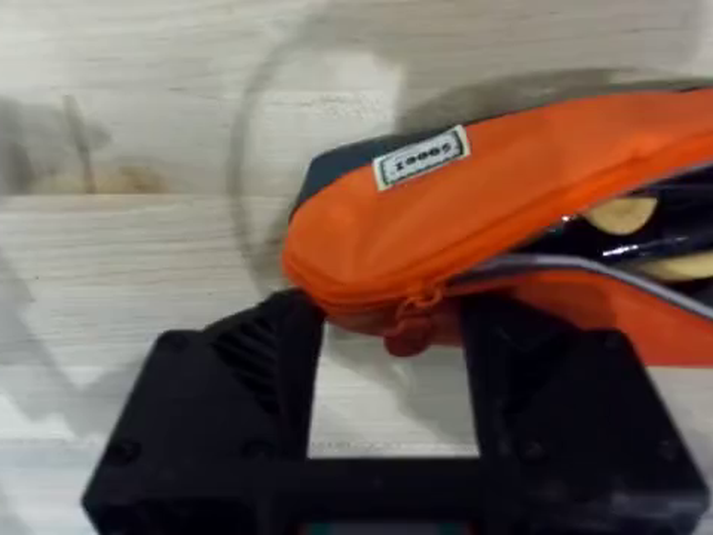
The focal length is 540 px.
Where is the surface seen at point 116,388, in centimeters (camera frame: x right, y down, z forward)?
(-12.8, 6.5, 29.9)

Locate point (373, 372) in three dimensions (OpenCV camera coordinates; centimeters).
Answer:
(0.9, 5.4, 28.2)

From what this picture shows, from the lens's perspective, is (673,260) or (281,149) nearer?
(673,260)

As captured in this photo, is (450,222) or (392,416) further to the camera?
(392,416)

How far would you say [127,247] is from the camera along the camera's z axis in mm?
274

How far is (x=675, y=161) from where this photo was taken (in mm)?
178

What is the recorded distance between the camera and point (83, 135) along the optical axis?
0.852ft

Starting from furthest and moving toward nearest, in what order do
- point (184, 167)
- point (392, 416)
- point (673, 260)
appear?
point (392, 416) > point (184, 167) > point (673, 260)

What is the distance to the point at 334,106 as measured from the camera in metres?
0.244

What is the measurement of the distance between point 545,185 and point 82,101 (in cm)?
20.8

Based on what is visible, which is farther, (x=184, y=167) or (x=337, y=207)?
(x=184, y=167)

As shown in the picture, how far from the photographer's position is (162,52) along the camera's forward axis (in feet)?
0.803

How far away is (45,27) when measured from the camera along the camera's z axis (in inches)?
9.70

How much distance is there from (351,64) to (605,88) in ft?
0.365

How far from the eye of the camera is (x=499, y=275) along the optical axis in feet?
0.623

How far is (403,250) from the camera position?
19.2cm

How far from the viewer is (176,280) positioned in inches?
10.90

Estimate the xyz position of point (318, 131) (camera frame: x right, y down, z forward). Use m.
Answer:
(-0.017, -0.062, 0.248)

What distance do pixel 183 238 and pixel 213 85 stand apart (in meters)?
0.074

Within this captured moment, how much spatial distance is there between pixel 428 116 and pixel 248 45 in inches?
3.33

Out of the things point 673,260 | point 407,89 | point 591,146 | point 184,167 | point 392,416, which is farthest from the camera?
point 392,416

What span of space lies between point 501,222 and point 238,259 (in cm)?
13.8
